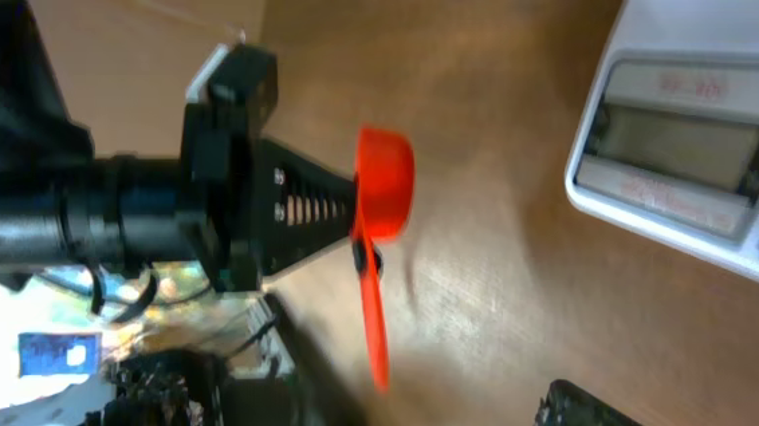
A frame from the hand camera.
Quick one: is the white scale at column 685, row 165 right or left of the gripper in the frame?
right

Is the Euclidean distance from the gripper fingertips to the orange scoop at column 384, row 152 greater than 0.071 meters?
yep

